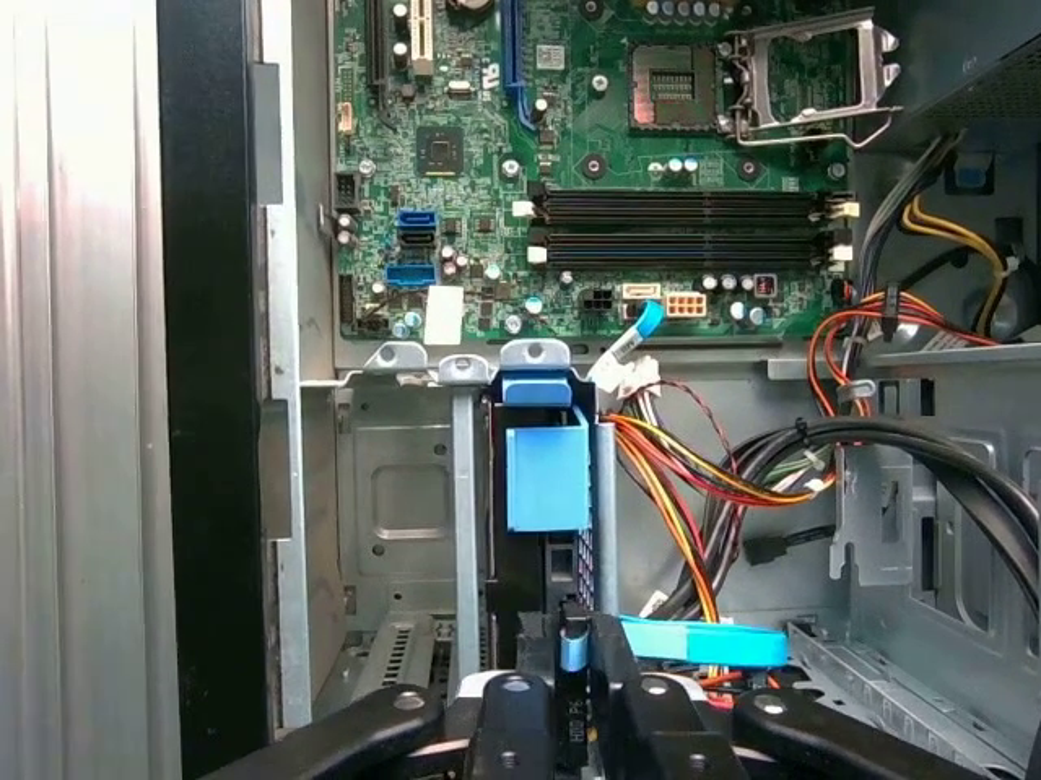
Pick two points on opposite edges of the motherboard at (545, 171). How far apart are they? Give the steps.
Real size ≈ 24.1 cm
Endpoints: (335, 171), (846, 171)
Apparent size = 846 - 335 = 511 px
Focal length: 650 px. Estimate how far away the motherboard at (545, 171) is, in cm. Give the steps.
Depth = focal length × real size / apparent size = 650 × 24.1 / 511 = 30.7 cm
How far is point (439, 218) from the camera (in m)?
0.30
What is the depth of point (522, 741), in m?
0.10
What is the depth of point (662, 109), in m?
0.30
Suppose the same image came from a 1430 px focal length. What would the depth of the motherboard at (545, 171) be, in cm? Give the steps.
Depth = focal length × real size / apparent size = 1430 × 24.1 / 511 = 67.4 cm
